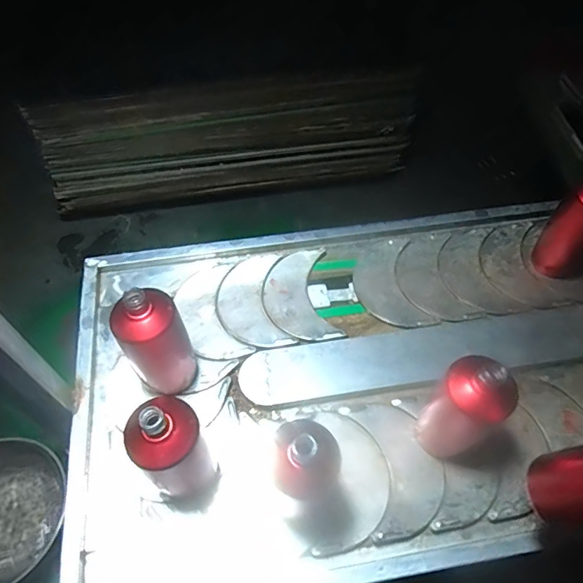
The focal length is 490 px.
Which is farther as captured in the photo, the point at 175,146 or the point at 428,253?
the point at 175,146

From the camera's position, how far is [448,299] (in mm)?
811

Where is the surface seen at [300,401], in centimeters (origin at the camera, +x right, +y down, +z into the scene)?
(1.3, 15.9, 71.2)

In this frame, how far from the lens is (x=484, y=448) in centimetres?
67.3

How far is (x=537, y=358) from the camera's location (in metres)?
0.746

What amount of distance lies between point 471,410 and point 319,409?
223mm

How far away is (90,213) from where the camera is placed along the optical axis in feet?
5.688

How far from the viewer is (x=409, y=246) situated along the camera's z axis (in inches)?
34.24

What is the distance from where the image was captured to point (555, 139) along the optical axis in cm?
193.8

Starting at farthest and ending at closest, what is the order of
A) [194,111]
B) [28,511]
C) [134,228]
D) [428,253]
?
[134,228] → [194,111] → [28,511] → [428,253]

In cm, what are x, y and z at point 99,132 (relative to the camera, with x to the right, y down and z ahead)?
(-58.1, -47.9, 148.3)

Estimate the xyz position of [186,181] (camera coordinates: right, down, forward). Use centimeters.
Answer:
(-35.7, -37.6, 167.2)

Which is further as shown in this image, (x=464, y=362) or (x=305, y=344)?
(x=305, y=344)

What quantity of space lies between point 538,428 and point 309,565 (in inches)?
14.38

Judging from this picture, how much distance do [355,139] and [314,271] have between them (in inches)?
39.33

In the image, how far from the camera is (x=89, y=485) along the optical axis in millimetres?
653

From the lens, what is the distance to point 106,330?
78.7cm

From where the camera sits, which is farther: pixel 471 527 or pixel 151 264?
pixel 151 264

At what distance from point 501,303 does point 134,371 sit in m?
0.596

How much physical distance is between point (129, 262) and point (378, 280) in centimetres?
42.5

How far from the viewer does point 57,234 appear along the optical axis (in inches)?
70.60

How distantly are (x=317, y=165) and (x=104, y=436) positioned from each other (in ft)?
4.216

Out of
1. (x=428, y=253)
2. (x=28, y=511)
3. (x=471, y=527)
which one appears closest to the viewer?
(x=471, y=527)
